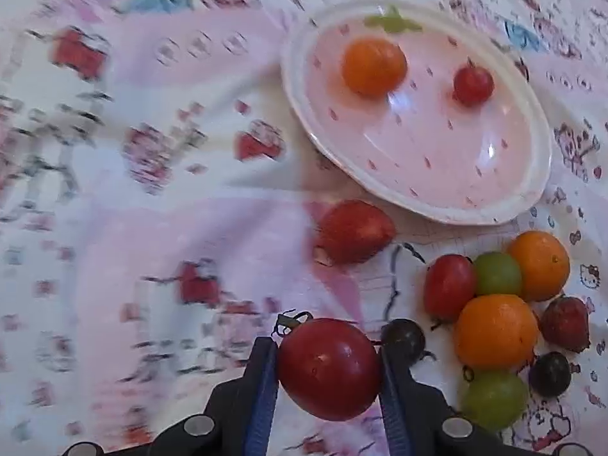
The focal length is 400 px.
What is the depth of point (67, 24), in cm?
18.8
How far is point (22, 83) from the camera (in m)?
0.174
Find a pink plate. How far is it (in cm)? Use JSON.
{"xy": [516, 206], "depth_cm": 22.5}
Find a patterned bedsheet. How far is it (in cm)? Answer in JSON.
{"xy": [66, 161], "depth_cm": 18.6}
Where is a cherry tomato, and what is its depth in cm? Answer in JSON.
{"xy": [472, 84], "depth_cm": 26.0}
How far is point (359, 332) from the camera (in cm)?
11.8
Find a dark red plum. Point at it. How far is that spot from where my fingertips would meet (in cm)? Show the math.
Where the fingertips would meet: at (325, 355), depth ≈ 13.1 cm
Dark red plum: at (328, 378), depth ≈ 10.9 cm
Ahead = object depth - fingertip depth = 10.9 - 13.1 = -2.2 cm
Right of the fingertips ≈ 0.1 cm
Down from the fingertips ≈ 0.1 cm
Total distance = sqrt(ahead^2 + right^2 + down^2) = sqrt((-2.2)^2 + 0.1^2 + 0.1^2) = 2.2 cm
